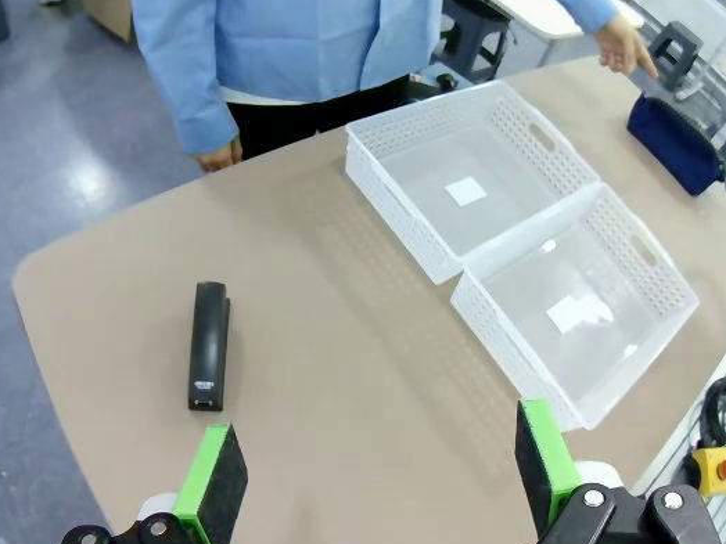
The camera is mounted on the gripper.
What's the depth to the surface at (x=17, y=458)? Use millimeters.
1090

what is distance of the stapler at pixel (x=209, y=348) to the camera
Use millimeters.
432

Quick check: how far is the surface at (x=524, y=238) from the stapler at pixel (x=209, y=348)? Use millimeters.
375

Please identify which of the surface at (x=414, y=334) and the surface at (x=603, y=184) is nearest the camera.
surface at (x=414, y=334)

How much distance separates the camera from the surface at (x=78, y=289)? Use millimeters.
476

For this image, determine the depth of the surface at (x=373, y=139). Use millimeters.
612

How far away from the viewer does the surface at (x=338, y=240) sit? Use millimeters.
578

